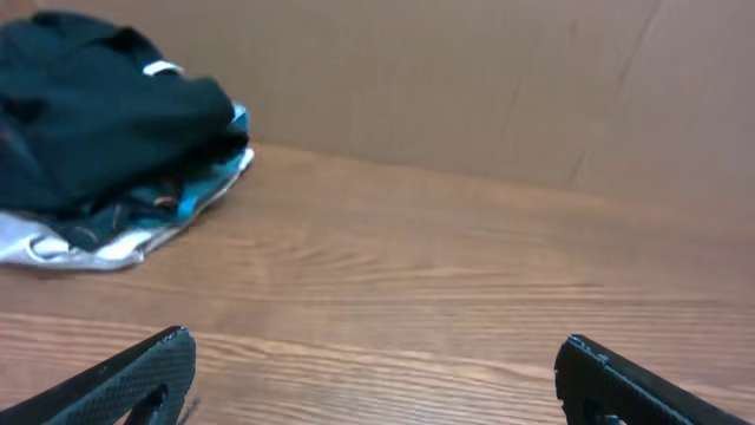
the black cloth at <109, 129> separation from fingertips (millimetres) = 310
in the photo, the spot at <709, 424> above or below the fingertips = below
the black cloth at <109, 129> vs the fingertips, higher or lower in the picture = higher
